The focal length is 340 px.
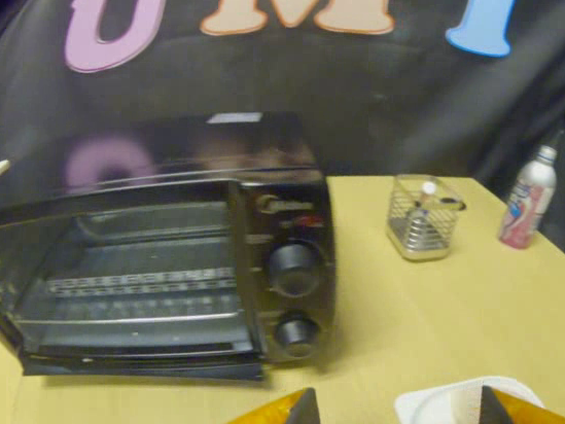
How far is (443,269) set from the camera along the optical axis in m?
0.413

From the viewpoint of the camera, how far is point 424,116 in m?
0.673

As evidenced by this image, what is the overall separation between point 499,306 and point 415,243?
0.495ft

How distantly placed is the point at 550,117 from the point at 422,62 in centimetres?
42.4

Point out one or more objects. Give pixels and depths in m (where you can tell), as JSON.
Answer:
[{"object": "black toaster oven", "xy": [154, 261]}, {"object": "small wire basket", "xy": [424, 217]}, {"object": "wooden table", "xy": [401, 312], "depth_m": 0.337}, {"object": "spray bottle", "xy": [528, 198], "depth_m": 0.428}]

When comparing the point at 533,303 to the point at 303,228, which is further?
the point at 533,303

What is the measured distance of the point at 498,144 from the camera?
0.714 metres

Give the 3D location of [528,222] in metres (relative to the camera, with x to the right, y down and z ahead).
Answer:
(0.392, 0.008, 0.442)

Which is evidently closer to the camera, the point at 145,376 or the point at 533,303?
the point at 145,376

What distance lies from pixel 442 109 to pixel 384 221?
36.0 centimetres

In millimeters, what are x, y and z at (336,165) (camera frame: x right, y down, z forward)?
(112, -118, 732)

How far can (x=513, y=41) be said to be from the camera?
552 millimetres

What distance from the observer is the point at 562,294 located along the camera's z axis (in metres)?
0.347

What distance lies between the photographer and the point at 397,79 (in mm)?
625

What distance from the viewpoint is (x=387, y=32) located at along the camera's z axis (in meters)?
0.565

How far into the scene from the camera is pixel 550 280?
0.382 m

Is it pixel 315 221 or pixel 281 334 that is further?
pixel 281 334

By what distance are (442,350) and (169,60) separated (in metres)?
0.711
